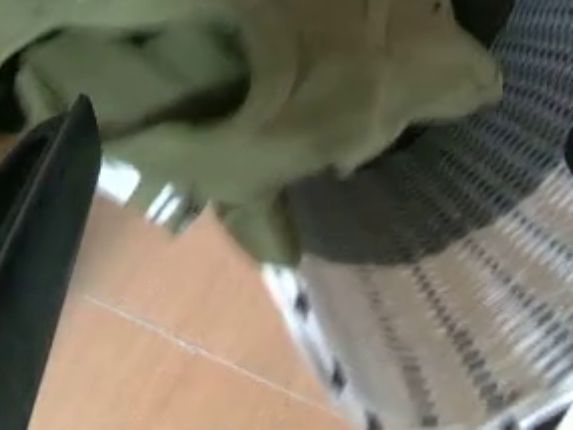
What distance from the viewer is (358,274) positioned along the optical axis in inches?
16.49

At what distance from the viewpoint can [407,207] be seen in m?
0.486

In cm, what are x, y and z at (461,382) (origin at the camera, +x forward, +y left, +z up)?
(34.5, -9.0, -8.6)

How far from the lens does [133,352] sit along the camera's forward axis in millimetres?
724

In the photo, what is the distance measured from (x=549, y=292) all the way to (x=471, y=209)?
0.102 meters

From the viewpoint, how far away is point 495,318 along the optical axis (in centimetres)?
37.3

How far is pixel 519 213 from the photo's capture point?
0.423 metres

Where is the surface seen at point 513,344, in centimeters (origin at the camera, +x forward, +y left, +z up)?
(35.4, -12.1, -6.8)

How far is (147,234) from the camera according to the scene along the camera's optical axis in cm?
68.3

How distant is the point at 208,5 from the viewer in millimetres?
174

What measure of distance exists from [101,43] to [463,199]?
323 millimetres

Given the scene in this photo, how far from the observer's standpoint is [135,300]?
708 mm

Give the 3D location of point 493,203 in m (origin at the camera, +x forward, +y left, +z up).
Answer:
(0.444, -0.141, 0.008)

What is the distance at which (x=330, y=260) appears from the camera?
0.423 m
